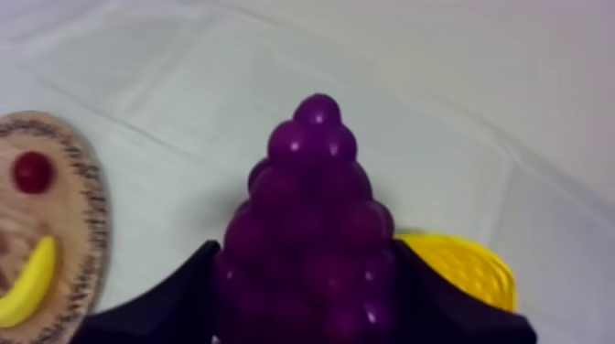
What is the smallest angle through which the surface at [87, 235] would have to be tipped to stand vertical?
About 85 degrees.

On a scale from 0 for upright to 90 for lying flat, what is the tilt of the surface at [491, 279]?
About 13 degrees.

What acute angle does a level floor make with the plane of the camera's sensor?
About 18 degrees.

